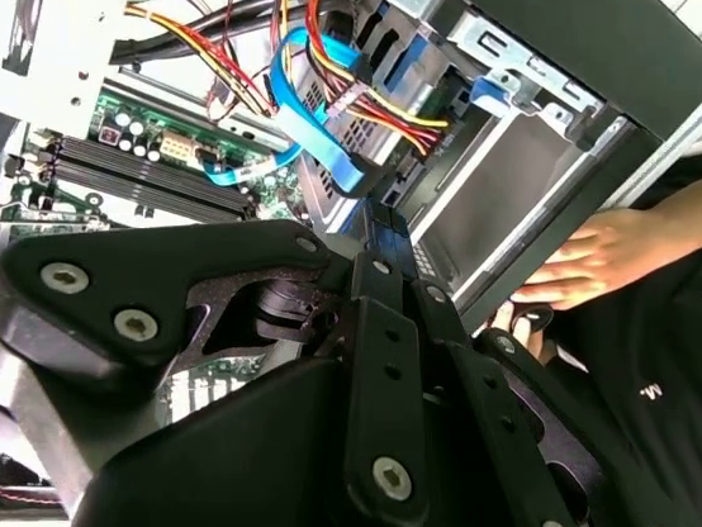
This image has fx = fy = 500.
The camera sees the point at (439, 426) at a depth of 0.089 meters.
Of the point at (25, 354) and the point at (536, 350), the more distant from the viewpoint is the point at (536, 350).
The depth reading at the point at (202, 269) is 0.089 meters.
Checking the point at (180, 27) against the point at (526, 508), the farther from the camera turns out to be the point at (180, 27).
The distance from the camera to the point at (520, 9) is 0.170 meters.
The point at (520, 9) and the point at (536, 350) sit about 0.465 meters from each other.
